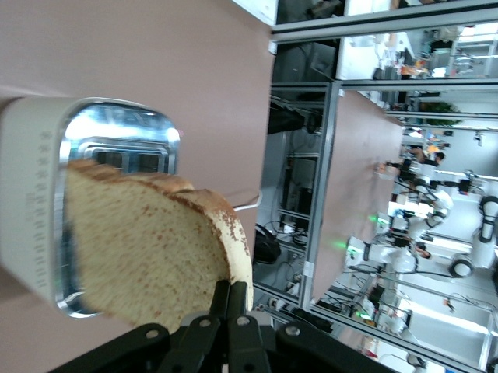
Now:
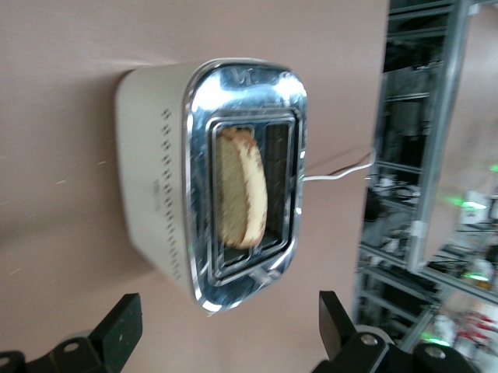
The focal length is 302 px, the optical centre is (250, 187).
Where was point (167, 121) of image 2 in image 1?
[44, 141]
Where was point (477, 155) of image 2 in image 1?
[355, 206]
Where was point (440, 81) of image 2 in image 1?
[322, 144]
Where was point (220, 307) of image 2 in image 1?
[83, 314]
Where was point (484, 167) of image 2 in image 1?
[364, 217]
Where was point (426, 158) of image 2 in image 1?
[312, 206]
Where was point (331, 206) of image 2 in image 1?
hidden
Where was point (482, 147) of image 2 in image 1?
[358, 200]
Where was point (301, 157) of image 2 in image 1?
hidden
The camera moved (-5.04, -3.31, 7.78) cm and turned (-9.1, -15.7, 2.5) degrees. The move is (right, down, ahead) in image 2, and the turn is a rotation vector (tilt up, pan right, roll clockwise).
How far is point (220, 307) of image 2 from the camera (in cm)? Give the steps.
Same point in image 1: (83, 314)
Lens distortion: small
Corrected for the turn = (83, 314) rotated by (9.1, 15.7, -2.5) degrees = (188, 256)
Shift in y = 256 - 307 = -51 px
Pixels from centre = 256 - 187 = 69 px
Depth = (focal length * move down - pixels from centre * move ahead) / shift = (302 * (-3.31) - 69 * 7.78) / (-51) = (-999.62 - 536.82) / (-51) = -1536.44 / (-51) = 30.1 cm
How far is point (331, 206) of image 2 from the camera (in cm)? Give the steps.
Same point in image 1: hidden, so can't triangulate
Depth by eye ~ 75.4 cm
